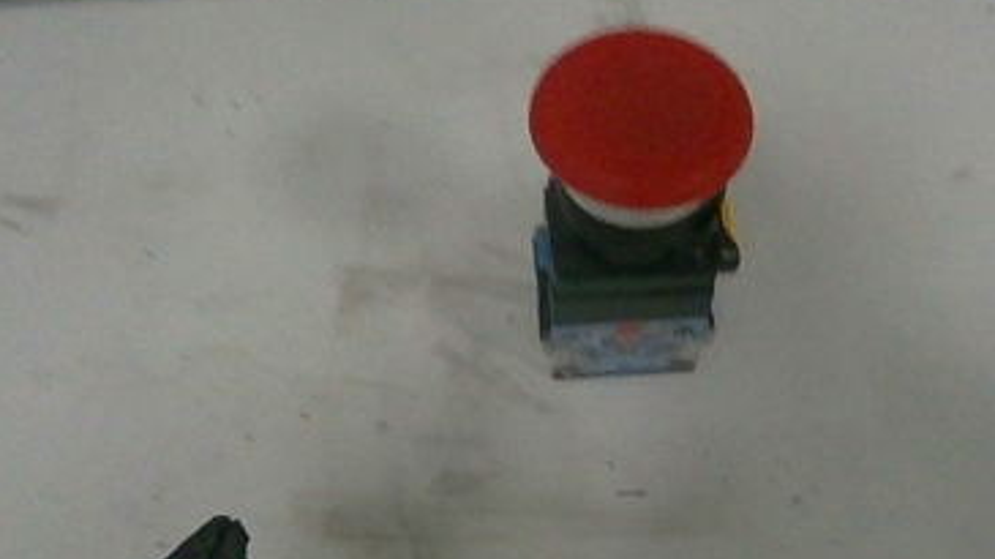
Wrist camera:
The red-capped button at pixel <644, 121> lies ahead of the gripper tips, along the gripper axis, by 95 mm.
